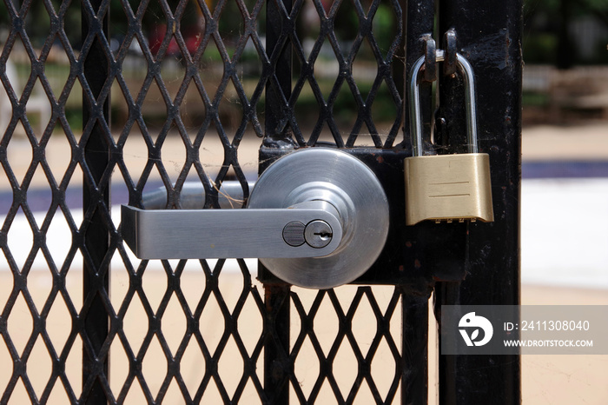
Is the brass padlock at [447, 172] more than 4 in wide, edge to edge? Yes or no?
No
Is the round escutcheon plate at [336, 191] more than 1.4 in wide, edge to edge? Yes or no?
Yes
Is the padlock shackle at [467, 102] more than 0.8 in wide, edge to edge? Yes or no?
Yes
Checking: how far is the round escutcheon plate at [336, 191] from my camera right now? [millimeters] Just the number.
618
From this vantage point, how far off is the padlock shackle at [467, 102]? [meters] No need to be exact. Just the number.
0.63
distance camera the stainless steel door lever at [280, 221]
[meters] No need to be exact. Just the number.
0.59
